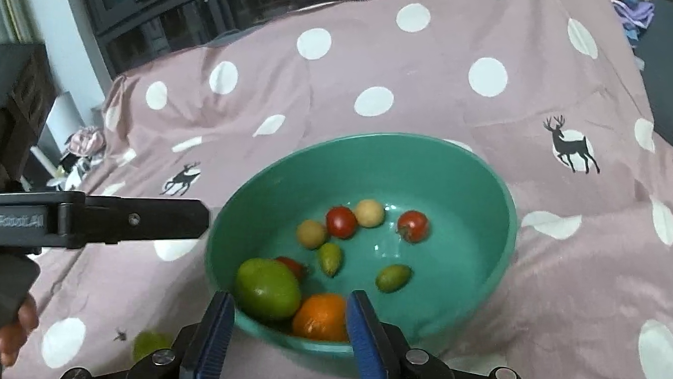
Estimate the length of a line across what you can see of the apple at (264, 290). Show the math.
Actual size: about 4.3 cm
Edge pixels: (233, 289), (301, 293)
Size in the image = sqrt((301 - 233)^2 + (293 - 289)^2) = 68 px
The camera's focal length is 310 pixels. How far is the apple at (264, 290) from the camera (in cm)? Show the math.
Depth = focal length * actual size / size in the image = 310 * 4.3 / 68 = 19.6 cm
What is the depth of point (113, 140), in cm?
68.6
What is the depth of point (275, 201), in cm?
27.6
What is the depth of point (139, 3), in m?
1.009
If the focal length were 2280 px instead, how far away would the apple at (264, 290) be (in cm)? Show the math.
Depth = focal length * actual size / size in the image = 2280 * 4.3 / 68 = 144.2 cm
